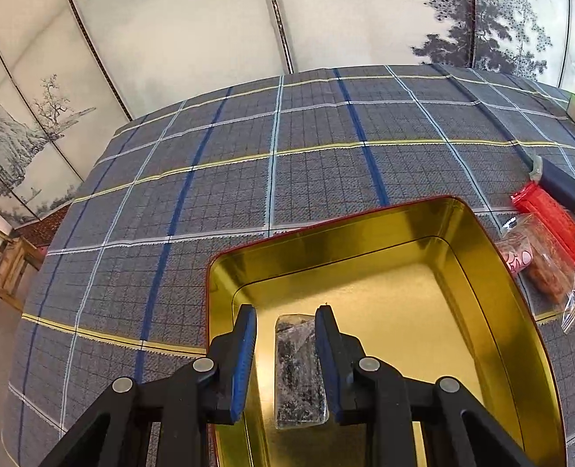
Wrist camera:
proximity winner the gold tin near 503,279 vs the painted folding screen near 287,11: gold tin
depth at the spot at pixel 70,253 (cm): 28.2
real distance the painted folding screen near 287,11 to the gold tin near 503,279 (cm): 65.0
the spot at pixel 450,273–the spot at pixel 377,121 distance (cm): 21.7
